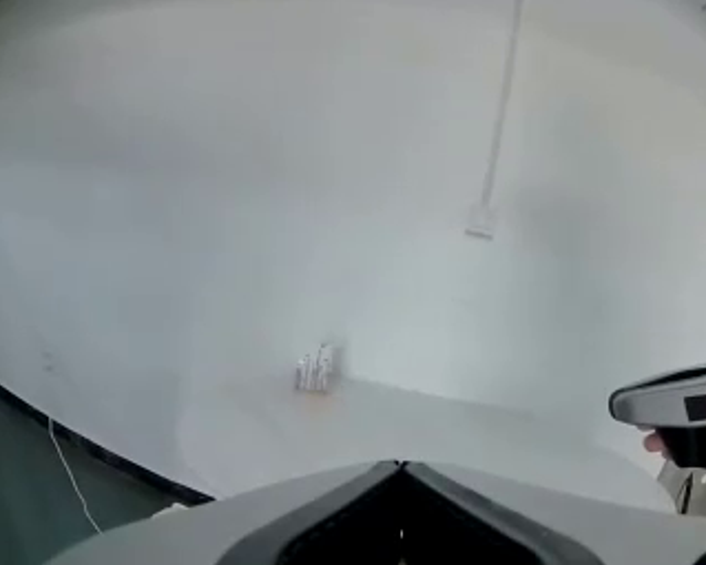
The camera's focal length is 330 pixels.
- Say whether pixel <142, 32> is located less than 0.7 metres from the camera that shot this. Write 1 for yes and 0 for no.
= 0
- Pixel <364, 54> — depth, in metres? Digits only.
= 1.029
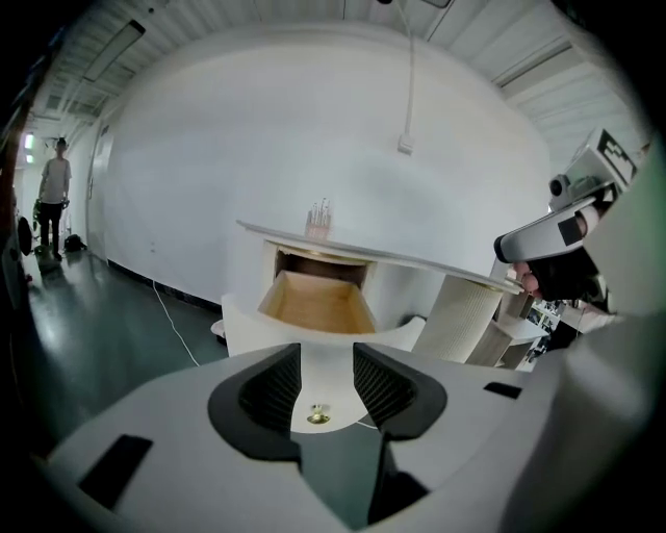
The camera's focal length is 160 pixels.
- Say whether pixel <401, 180> is located less than 0.39 metres from the camera that shot this. Write 1 for yes and 0 for no.
= 0
- Pixel <347, 223> — depth, in metres? Digits only.
= 0.872
